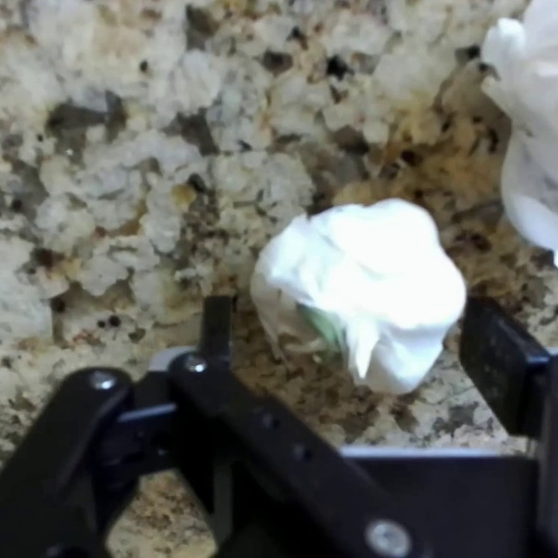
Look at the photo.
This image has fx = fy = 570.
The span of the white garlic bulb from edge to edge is 0.050 m.
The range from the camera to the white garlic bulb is 0.127 m.
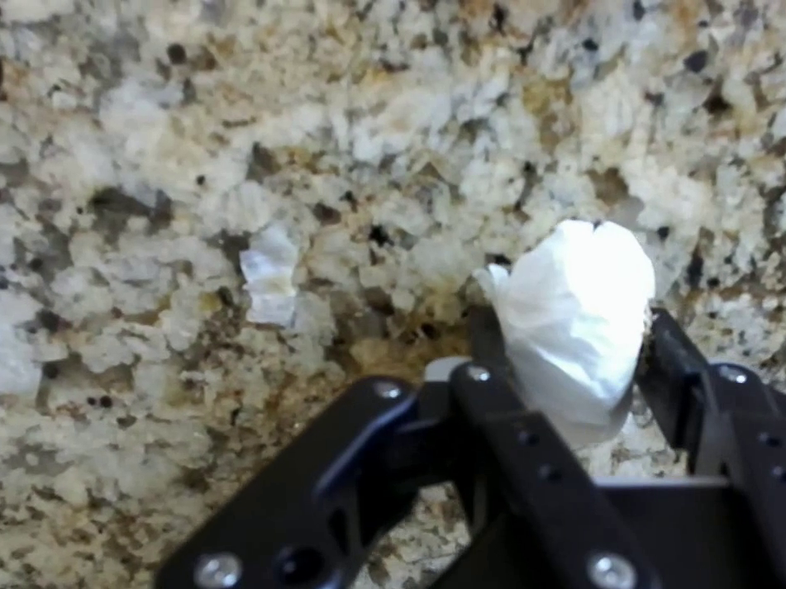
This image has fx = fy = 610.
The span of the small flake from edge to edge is 0.014 m.
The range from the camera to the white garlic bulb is 0.131 m.
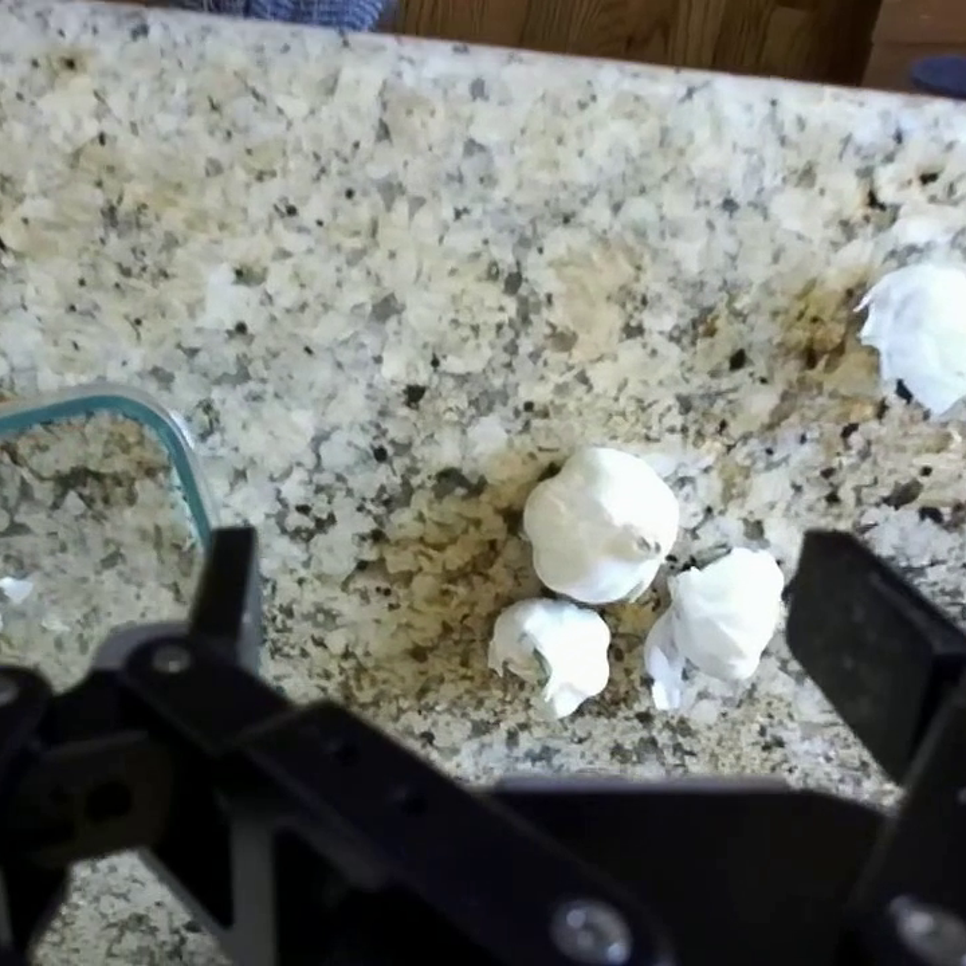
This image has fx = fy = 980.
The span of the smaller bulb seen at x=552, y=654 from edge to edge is 0.053 m.
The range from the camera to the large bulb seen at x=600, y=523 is 0.365 m.
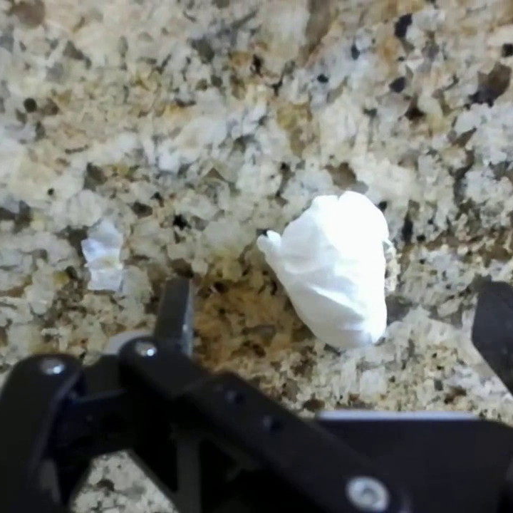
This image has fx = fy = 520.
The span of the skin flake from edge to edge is 0.014 m.
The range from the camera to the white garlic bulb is 0.168 m.
